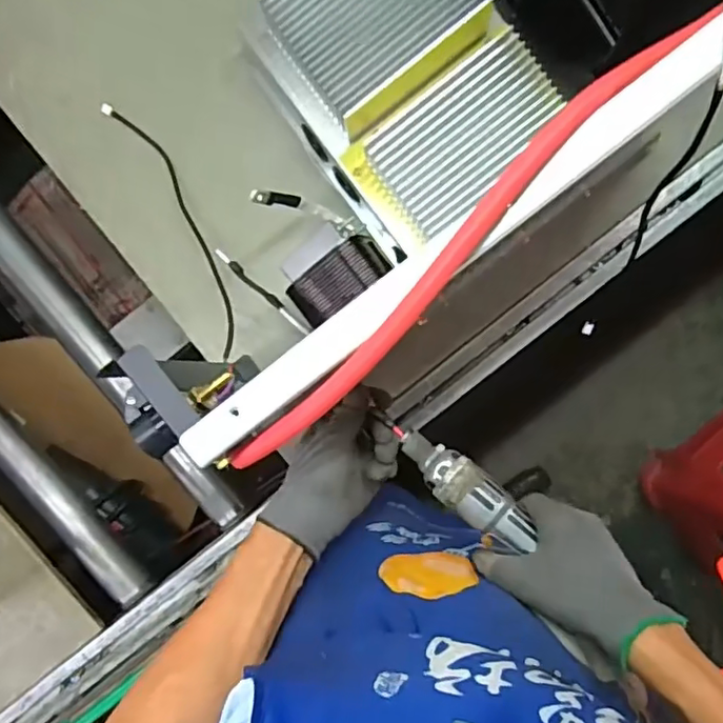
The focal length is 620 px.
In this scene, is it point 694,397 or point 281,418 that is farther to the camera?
point 694,397

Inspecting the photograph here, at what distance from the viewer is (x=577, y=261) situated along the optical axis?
67.3cm

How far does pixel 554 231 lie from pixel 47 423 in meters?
0.74

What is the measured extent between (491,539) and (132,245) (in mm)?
480

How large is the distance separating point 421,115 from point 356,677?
46.2 centimetres

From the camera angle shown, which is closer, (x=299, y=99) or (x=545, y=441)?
(x=299, y=99)

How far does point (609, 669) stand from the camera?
429 mm

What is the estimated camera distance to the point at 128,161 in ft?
2.25

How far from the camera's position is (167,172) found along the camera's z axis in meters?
0.69

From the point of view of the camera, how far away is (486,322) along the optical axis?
2.223 feet

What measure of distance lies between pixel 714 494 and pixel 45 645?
3.694 feet

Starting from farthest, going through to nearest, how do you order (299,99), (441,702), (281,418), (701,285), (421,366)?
(701,285)
(421,366)
(299,99)
(281,418)
(441,702)

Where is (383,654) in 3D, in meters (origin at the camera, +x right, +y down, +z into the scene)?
(0.013, 0.171, 0.347)

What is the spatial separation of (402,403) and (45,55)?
20.61 inches

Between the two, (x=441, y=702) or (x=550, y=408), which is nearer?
(x=441, y=702)

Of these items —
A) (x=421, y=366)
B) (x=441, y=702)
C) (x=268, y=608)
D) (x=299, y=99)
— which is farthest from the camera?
(x=421, y=366)

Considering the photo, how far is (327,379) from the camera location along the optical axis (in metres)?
0.39

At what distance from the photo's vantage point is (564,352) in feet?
4.44

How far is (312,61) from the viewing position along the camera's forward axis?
56.3 cm

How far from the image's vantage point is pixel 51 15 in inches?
28.15

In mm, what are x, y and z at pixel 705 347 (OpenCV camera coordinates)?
(762, -27, 1352)

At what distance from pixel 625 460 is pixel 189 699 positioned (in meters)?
1.22

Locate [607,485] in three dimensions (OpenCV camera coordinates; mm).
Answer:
(571, 289, 1390)
